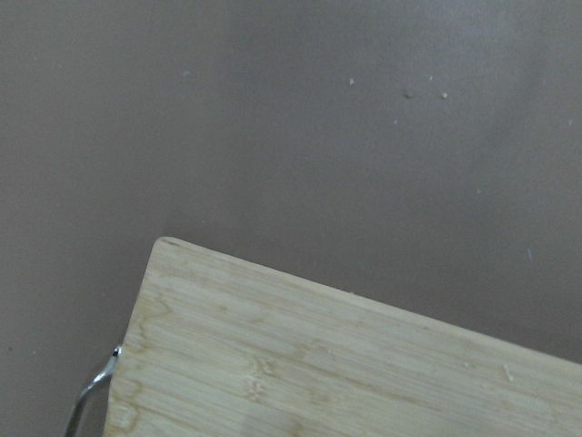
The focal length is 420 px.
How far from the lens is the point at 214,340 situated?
22.0 cm

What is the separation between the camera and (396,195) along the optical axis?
0.231 meters

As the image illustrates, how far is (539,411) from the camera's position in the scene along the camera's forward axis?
0.654 feet

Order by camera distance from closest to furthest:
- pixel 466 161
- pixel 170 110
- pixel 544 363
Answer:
pixel 544 363 < pixel 466 161 < pixel 170 110

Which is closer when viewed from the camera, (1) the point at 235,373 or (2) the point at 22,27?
(1) the point at 235,373

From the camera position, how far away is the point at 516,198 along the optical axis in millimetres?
223

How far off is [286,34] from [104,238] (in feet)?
0.525

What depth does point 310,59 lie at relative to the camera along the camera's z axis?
241 millimetres

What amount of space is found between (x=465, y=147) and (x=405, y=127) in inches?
1.34

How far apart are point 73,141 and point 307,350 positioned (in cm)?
18.4

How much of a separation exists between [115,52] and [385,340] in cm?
22.7

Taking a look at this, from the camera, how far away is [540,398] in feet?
0.657

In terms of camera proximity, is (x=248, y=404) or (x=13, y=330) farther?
(x=13, y=330)

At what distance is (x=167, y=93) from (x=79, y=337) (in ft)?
0.496

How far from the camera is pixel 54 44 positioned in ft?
0.847

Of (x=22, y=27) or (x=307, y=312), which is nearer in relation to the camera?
(x=307, y=312)

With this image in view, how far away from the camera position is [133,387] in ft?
0.726

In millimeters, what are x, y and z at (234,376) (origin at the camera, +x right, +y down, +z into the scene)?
(-30, 82, 217)

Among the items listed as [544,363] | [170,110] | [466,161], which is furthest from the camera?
[170,110]

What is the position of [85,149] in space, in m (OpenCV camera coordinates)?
(-0.123, -0.040, 0.252)

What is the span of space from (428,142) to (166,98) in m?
0.153

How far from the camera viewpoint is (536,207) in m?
0.222

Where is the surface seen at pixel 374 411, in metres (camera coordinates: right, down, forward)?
(0.041, 0.097, 0.210)
